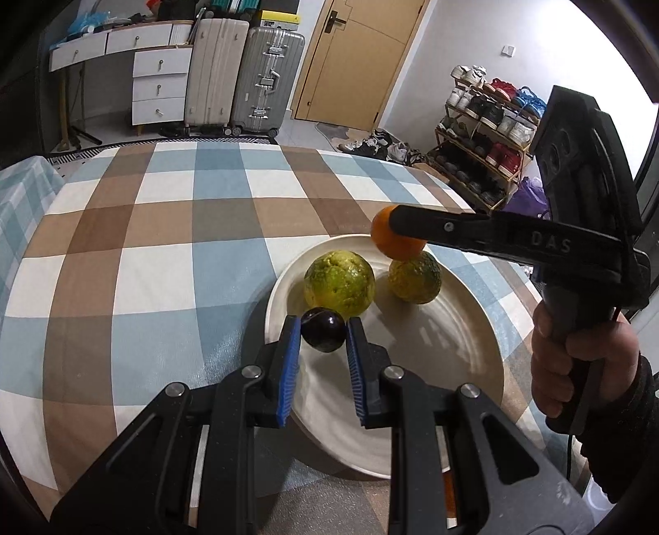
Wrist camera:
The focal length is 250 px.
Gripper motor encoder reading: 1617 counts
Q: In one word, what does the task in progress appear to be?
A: Sorting
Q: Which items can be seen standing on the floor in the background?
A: Suitcases, white drawers and a shoe rack.
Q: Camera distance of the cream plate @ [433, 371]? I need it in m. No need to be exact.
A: about 0.19 meters
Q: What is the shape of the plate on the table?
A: The plate is round.
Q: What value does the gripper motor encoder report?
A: The gripper motor encoder reports 1617 counts.
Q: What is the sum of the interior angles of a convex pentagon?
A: The interior angles of a convex pentagon sum to 540 degrees.
